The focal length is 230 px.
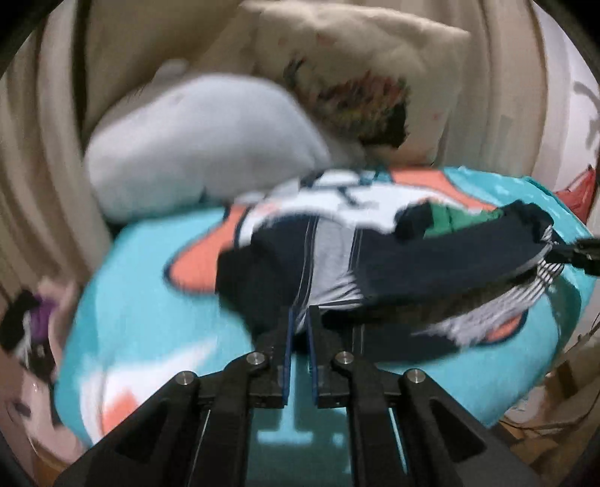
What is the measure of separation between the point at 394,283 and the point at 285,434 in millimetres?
105

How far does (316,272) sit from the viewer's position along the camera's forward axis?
139 millimetres

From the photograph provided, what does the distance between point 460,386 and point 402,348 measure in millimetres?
60

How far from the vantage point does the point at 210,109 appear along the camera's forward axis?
22.2 centimetres

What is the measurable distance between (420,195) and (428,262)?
8.31 inches

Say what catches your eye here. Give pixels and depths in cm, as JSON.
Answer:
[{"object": "cream floral cushion", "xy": [349, 75], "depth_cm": 23.8}, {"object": "white pillow", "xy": [199, 146], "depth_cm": 23.1}, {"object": "pants", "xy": [431, 259], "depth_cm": 12.6}, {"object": "turquoise blanket", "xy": [150, 318], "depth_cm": 15.4}]

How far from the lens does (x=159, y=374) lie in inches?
4.76

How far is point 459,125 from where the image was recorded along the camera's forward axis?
35.8 cm

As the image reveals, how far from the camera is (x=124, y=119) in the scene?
20.2 cm

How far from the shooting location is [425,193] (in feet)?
0.96

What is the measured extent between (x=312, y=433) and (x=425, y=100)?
0.42 m

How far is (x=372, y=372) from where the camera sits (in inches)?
2.58

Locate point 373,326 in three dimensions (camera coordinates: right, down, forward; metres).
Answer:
(0.042, 0.041, 0.117)

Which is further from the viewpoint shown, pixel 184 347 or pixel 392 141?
pixel 392 141

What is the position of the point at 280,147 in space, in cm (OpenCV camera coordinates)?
(-2.2, -13.4, 27.6)

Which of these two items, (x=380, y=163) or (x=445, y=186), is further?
(x=380, y=163)

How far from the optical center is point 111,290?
0.562 feet

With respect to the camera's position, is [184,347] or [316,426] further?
[184,347]
